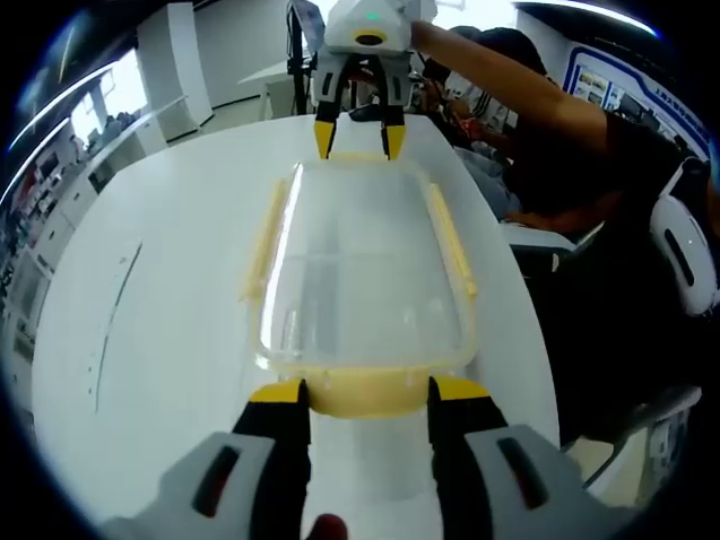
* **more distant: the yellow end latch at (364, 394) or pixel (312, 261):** pixel (312, 261)
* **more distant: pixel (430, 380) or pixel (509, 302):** pixel (509, 302)
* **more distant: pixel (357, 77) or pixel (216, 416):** pixel (357, 77)
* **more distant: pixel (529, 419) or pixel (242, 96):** pixel (242, 96)
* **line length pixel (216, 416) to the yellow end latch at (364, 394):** 16.7 centimeters
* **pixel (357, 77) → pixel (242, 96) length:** 497.6 centimeters
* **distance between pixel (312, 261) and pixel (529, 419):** 27.1 centimeters
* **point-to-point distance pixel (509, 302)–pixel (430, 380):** 18.2 centimeters
